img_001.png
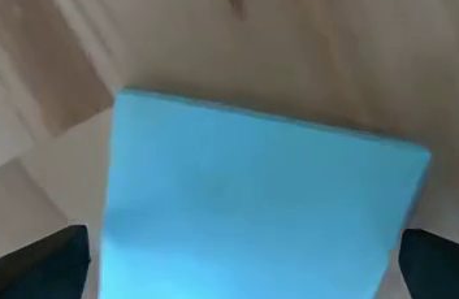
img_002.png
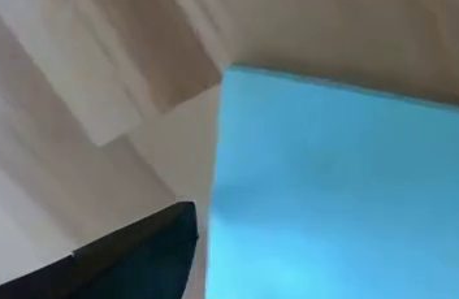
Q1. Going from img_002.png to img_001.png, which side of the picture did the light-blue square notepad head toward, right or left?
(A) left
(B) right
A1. A

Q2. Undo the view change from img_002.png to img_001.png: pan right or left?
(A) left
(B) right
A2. A

